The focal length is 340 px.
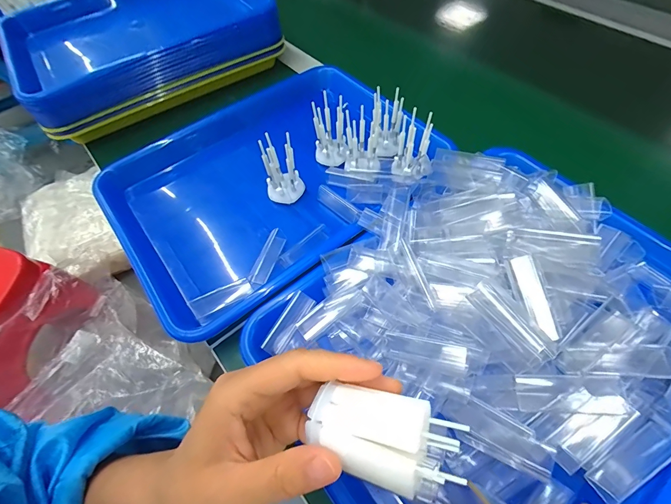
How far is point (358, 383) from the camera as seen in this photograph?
0.584ft

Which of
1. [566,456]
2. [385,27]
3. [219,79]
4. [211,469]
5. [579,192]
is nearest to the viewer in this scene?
[211,469]

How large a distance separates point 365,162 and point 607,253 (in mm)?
230

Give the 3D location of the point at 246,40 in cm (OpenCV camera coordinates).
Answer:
(-11.7, -27.9, 45.4)

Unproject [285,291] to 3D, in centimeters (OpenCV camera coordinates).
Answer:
(-4.2, 3.3, 28.6)

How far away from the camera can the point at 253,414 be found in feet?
0.601

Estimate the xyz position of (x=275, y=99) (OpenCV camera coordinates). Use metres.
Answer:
(-0.077, -0.196, 0.440)

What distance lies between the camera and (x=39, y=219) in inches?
37.00

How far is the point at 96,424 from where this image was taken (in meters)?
0.266

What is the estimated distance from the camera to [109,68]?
37.5 centimetres

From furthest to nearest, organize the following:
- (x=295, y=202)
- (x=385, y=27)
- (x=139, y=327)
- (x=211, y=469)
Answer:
(x=385, y=27), (x=139, y=327), (x=295, y=202), (x=211, y=469)

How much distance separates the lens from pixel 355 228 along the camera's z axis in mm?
318

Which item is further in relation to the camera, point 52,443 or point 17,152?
point 17,152

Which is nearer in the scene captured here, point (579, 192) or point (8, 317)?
point (579, 192)

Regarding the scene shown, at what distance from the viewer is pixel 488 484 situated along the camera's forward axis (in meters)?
0.227

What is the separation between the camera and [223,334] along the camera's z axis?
292mm

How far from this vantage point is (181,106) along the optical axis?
0.467m

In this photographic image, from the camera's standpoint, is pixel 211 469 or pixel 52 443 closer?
pixel 211 469

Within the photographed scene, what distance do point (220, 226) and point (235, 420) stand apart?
229 millimetres

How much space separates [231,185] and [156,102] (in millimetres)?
163

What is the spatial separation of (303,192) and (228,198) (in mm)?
84

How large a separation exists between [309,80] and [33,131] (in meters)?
1.031

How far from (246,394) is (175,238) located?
0.755ft
